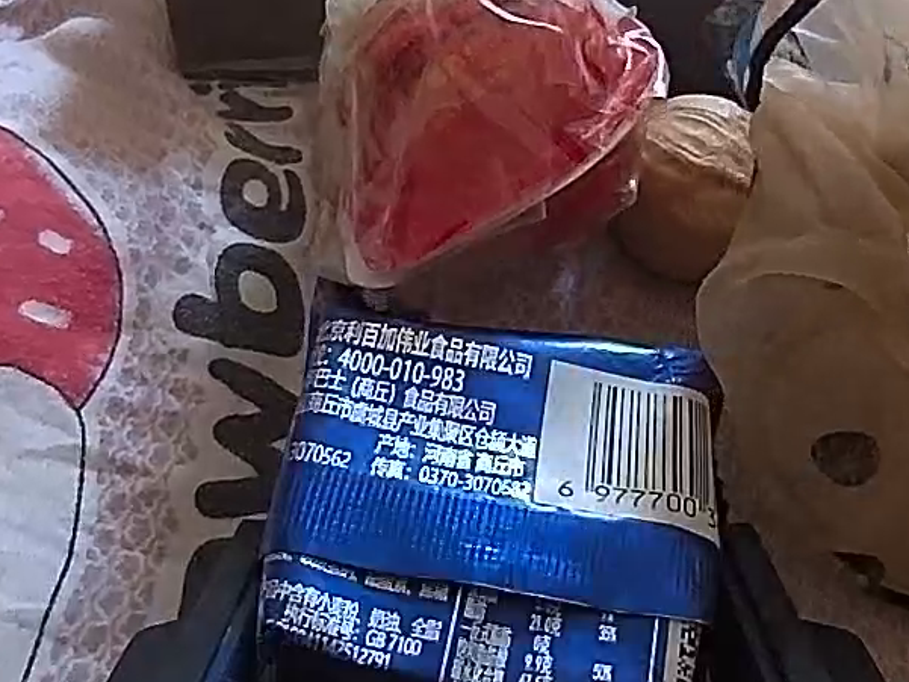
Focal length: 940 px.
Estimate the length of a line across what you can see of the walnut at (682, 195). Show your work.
Physical size ≈ 3.4 cm
Edge pixels: (660, 278), (710, 94)
Apparent size = sqrt((710 - 660)^2 + (278 - 94)^2) = 191 px
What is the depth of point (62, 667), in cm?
11.1
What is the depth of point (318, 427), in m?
0.105
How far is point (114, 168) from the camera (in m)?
0.162
